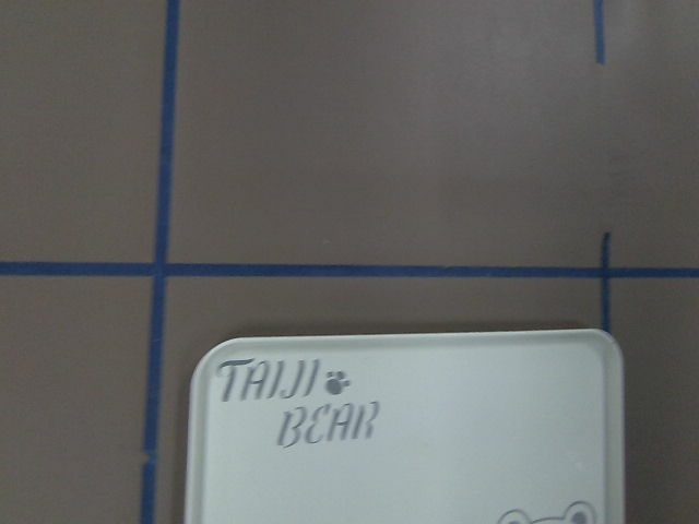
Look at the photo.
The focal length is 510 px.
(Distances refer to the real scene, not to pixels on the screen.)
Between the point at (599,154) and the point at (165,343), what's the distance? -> 16.9 inches.
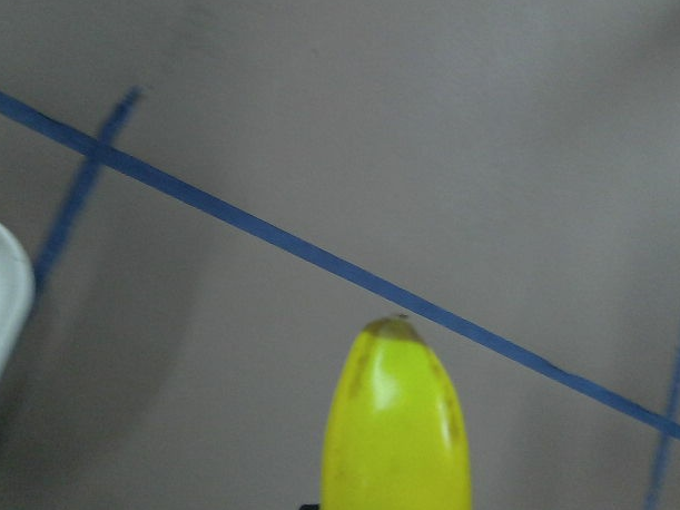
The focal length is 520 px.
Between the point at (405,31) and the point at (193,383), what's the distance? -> 9.8 inches.
